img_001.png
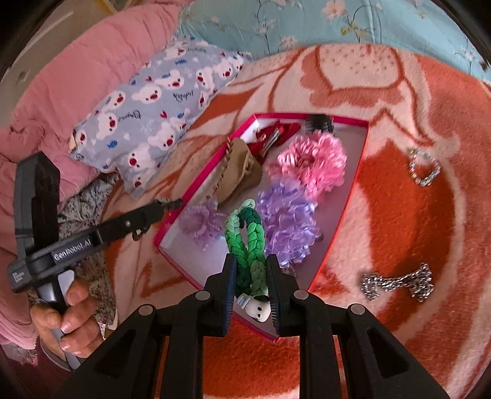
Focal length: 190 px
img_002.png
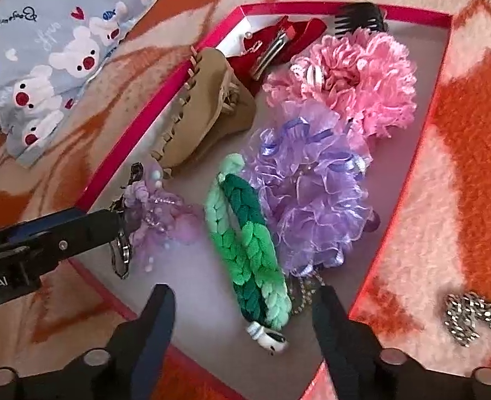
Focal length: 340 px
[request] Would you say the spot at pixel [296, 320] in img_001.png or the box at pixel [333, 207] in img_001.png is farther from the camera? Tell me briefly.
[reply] The box at pixel [333, 207] in img_001.png is further away.
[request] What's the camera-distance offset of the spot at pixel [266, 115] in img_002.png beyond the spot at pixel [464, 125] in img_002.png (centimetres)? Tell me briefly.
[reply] The spot at pixel [266, 115] in img_002.png is 6.3 cm farther back.
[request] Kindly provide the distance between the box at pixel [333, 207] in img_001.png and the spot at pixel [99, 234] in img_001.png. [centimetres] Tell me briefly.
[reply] Looks like 21.4 cm.
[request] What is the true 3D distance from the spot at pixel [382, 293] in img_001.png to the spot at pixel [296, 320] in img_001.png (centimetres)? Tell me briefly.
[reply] It comes to 13.0 cm.
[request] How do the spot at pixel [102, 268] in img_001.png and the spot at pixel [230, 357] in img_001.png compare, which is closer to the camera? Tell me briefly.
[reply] That would be the spot at pixel [230, 357] in img_001.png.
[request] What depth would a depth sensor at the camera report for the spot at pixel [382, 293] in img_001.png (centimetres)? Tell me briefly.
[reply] Roughly 13.5 cm from the viewpoint.
